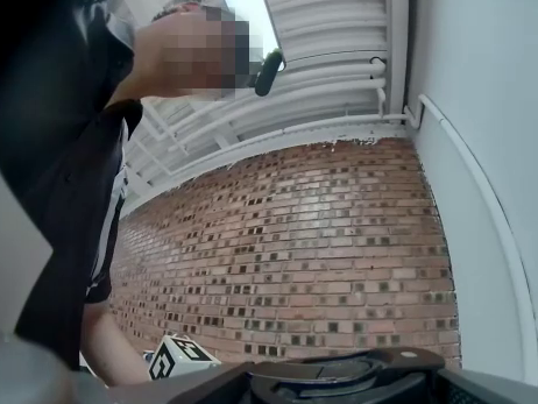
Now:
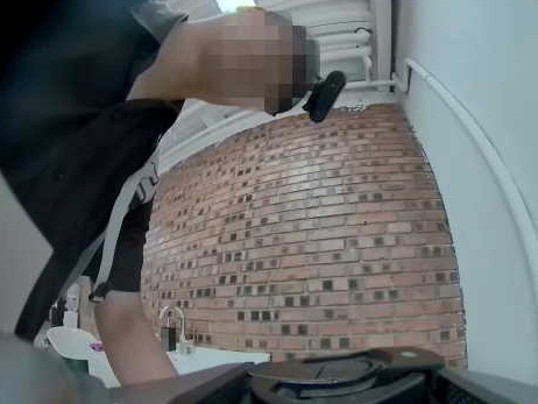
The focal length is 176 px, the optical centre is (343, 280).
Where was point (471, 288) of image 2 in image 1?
[468, 336]
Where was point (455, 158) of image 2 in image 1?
[463, 210]
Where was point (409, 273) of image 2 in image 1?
[411, 319]
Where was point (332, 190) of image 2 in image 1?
[341, 231]
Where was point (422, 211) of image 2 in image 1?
[427, 257]
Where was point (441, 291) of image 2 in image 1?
[441, 337]
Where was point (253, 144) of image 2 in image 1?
[265, 173]
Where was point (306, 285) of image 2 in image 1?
[313, 326]
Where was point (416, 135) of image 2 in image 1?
[425, 175]
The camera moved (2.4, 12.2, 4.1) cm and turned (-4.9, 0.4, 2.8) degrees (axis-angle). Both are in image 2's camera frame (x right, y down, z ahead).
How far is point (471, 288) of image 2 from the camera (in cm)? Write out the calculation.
Match in image 1: (468, 336)
Lens distortion: too large to triangulate
Depth ≈ 58.5 cm
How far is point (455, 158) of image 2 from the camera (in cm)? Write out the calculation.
Match in image 1: (463, 210)
Lens distortion: too large to triangulate
Depth ≈ 54.5 cm
